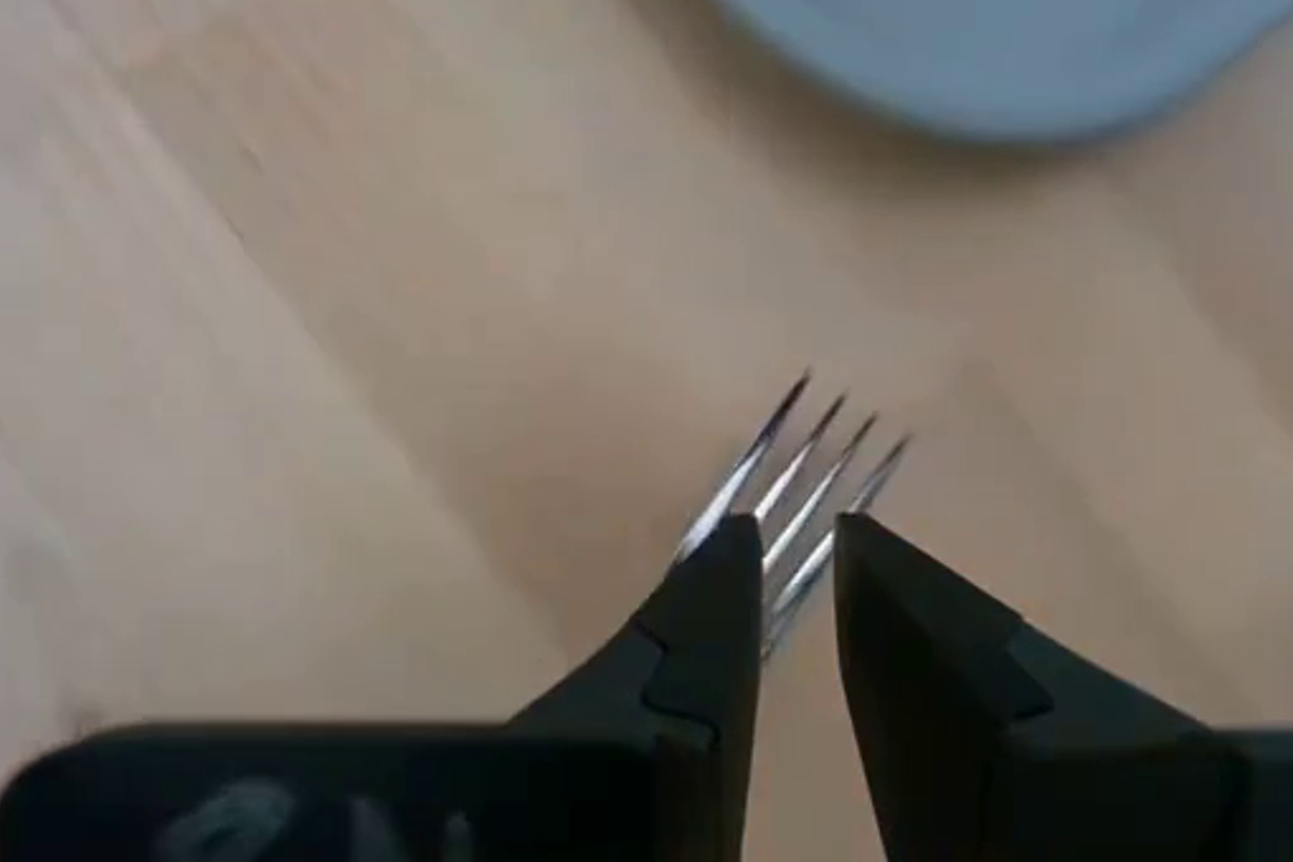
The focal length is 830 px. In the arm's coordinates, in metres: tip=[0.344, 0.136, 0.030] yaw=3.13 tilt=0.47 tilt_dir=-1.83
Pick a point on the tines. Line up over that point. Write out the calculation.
Tines: at (804, 457)
Where the gripper would land: (754, 523)
Gap right in the image ≈ 0.010 m
Gap up in the image ≈ 0.012 m
Image right, in the arm's axes = (cos(yaw), sin(yaw)) = (cos(3.13), sin(3.13)) = (-1.000, 0.012)
Image up, in the arm's axes = (-sin(yaw), cos(yaw)) = (-0.012, -1.000)
Move = gap right * image right + gap up * image up = 0.010 * (-1.000, 0.012) + 0.012 * (-0.012, -1.000) = (-0.010, -0.012) m
Target = tip + move = (0.344, 0.136) + (-0.010, -0.012) = (0.334, 0.124) m
Distance to move = sqrt((-0.010)^2 + (-0.012)^2) = 0.016 m
Lined up already (within 0.02 m)? 0.016 < 0.02, so yes
